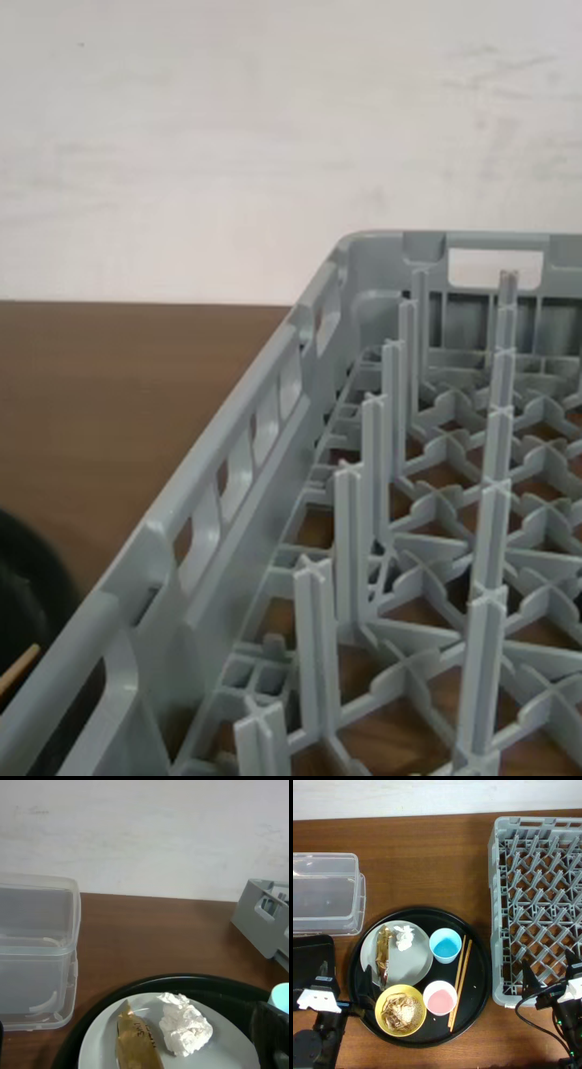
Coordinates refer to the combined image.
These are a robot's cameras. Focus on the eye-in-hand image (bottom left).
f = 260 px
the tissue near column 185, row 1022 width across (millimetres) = 62
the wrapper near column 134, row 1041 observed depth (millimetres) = 255
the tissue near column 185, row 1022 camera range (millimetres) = 269
